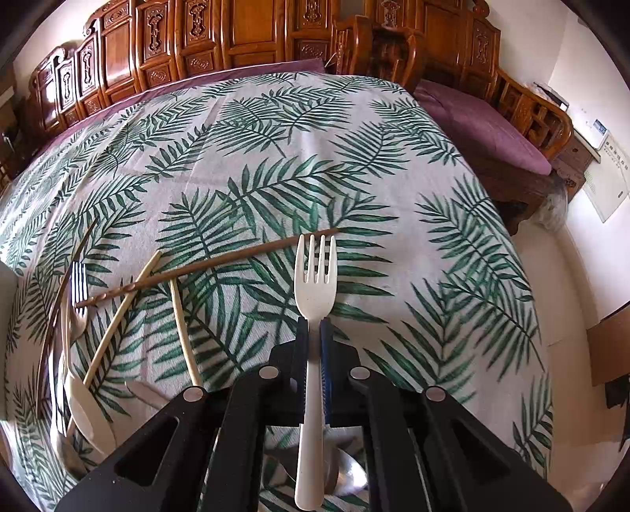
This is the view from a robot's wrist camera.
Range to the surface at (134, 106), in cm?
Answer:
31.0 centimeters
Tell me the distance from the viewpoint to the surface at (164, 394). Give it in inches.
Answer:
4.2 inches
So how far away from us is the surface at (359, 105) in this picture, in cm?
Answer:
27.5 centimeters
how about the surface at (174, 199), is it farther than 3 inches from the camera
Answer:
yes
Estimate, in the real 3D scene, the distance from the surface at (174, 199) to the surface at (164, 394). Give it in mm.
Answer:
151 millimeters
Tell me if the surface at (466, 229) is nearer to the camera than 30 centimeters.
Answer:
yes
